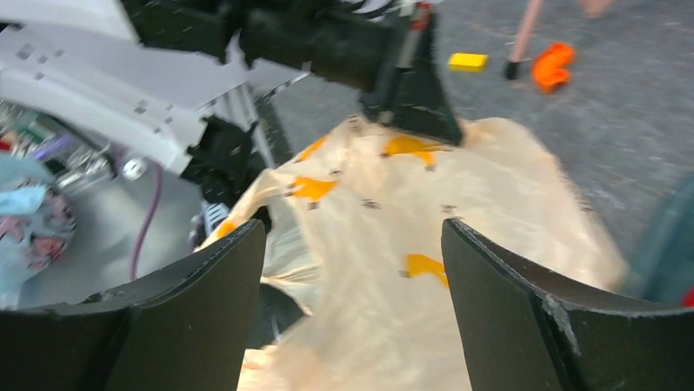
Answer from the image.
Input: Distance of the bag at (x=407, y=218) from the gripper fingertips? (in meters)
Output: Approx. 0.126m
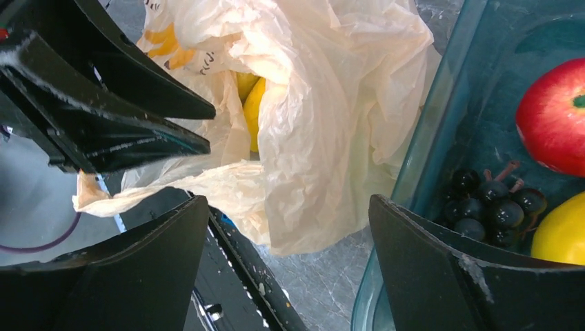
Input: Distance of the red apple at (x=552, y=117) from the gripper fingertips? (in meters)
Output: Approx. 0.169m
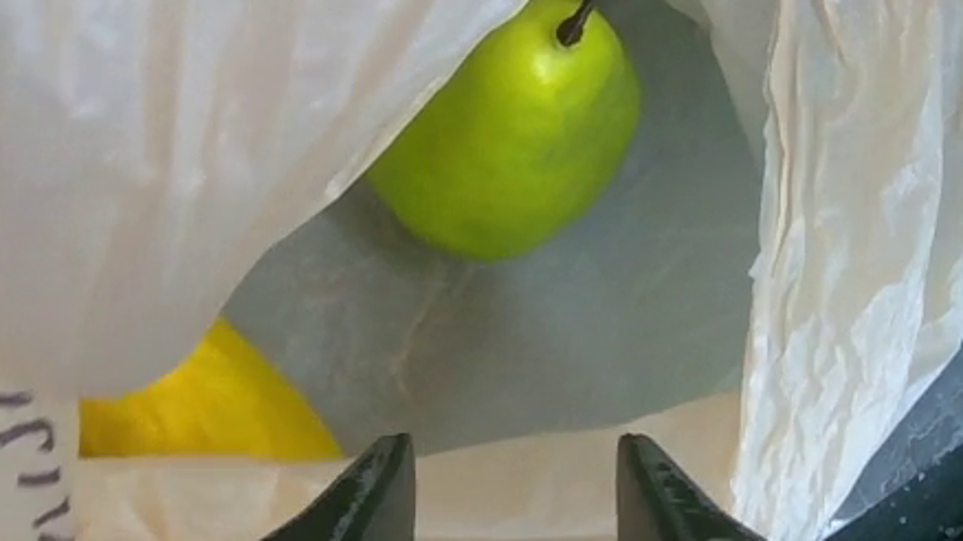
Input: Distance of the glossy green plastic pear at (x=517, y=141) from the gripper fingertips? (in meters)
Output: Approx. 0.080m
